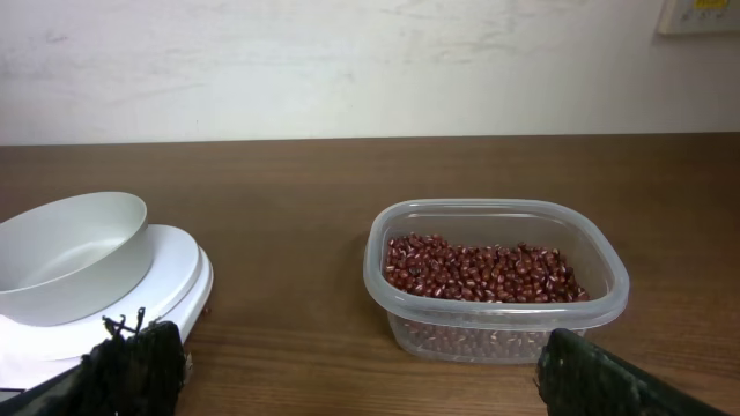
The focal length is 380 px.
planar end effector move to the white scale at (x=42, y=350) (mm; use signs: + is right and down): [-217, +119]
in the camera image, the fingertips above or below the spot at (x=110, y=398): above
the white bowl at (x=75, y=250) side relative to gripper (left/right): left
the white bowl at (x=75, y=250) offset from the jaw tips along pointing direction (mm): 204
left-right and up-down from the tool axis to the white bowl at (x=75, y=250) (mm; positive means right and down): [-254, +97]
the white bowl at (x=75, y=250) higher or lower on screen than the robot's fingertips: higher
